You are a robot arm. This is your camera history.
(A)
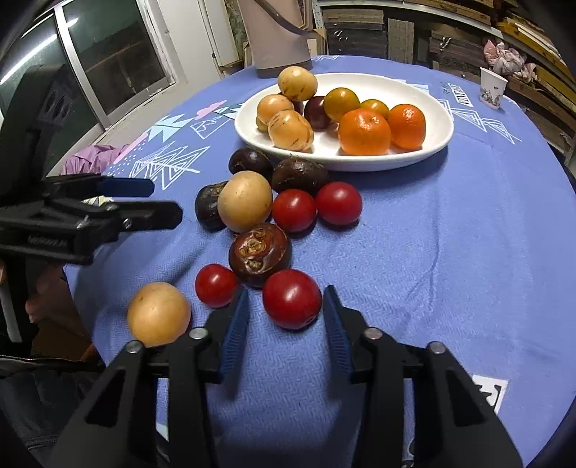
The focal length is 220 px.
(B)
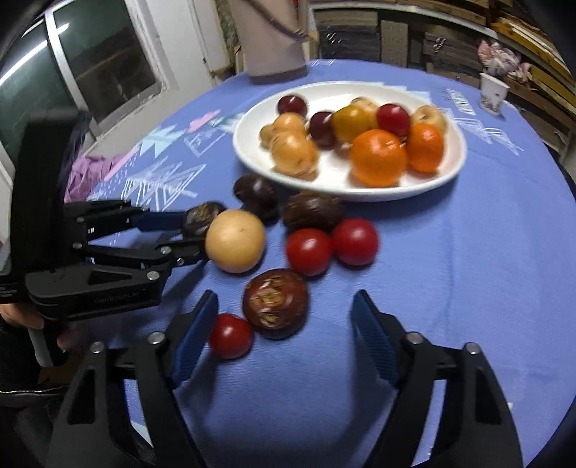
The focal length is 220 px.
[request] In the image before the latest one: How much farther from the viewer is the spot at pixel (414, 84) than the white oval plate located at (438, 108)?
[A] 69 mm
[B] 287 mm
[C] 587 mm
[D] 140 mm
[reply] D
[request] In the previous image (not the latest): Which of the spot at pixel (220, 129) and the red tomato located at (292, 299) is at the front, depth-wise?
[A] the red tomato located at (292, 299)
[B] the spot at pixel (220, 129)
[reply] A
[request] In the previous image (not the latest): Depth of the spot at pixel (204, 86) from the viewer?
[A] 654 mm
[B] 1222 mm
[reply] B
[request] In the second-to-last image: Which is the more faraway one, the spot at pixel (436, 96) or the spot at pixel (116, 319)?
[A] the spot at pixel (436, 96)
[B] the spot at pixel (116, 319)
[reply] A
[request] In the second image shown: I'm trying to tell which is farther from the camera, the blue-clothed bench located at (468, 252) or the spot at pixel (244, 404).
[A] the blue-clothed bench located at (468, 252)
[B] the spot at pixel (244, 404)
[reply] A
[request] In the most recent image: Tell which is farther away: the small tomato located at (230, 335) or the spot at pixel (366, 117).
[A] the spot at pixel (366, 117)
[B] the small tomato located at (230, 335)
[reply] A
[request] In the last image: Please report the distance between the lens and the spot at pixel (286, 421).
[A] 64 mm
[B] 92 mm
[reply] B
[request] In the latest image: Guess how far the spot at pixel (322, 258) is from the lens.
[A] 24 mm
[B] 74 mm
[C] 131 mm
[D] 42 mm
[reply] C
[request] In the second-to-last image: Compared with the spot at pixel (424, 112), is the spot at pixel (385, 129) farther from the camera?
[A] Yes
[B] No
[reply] B
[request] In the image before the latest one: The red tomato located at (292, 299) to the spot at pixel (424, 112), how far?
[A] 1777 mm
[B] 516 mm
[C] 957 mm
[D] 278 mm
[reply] D
